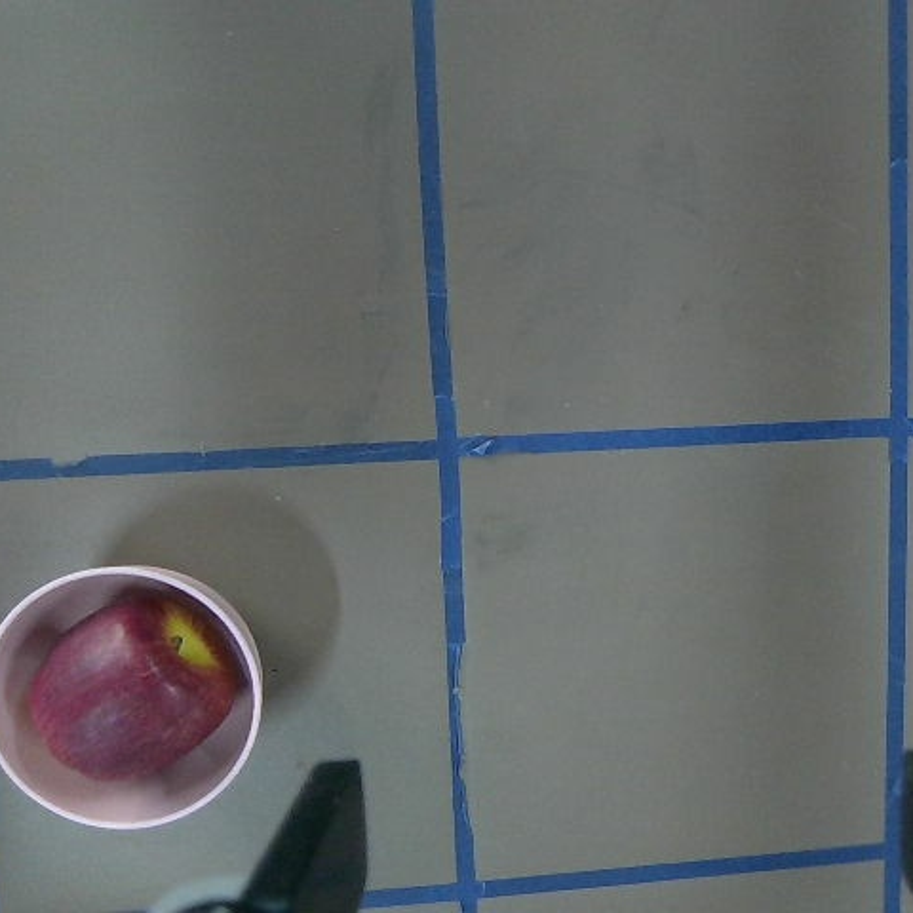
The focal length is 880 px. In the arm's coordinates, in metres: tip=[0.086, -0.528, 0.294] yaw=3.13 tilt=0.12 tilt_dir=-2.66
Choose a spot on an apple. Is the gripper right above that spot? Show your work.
Apple: pixel (141, 679)
Going straight down, the gripper lands at: (531, 546)
Offset right in the image ≈ -0.169 m
Offset up in the image ≈ -0.040 m
Image right, in the arm's axes = (cos(yaw), sin(yaw)) = (cos(3.13), sin(3.13)) = (-1.000, 0.012)
Image up, in the arm's axes = (-sin(yaw), cos(yaw)) = (-0.012, -1.000)
Move = offset right · image right + offset up · image up = -0.169 · (-1.000, 0.012) + (-0.040) · (-0.012, -1.000) = (0.169, 0.038) m
New position = tip + move = (0.086, -0.528) + (0.169, 0.038) = (0.255, -0.490) m
Distance to move = √(0.169² + 0.038²) = 0.173 m
Lined up (within 0.02 m)? 0.173 ≥ 0.02, so no
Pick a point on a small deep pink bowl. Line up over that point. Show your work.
Small deep pink bowl: pixel (153, 799)
Going straight down, the gripper lands at: (531, 546)
Offset right in the image ≈ -0.178 m
Offset up in the image ≈ -0.104 m
Image right, in the arm's axes = (cos(yaw), sin(yaw)) = (cos(3.13), sin(3.13)) = (-1.000, 0.012)
Image up, in the arm's axes = (-sin(yaw), cos(yaw)) = (-0.012, -1.000)
Move = offset right · image right + offset up · image up = -0.178 · (-1.000, 0.012) + (-0.104) · (-0.012, -1.000) = (0.179, 0.102) m
New position = tip + move = (0.086, -0.528) + (0.179, 0.102) = (0.265, -0.426) m
Distance to move = √(0.179² + 0.102²) = 0.206 m
Already lined up (within 0.02 m)? 0.206 ≥ 0.02, so no
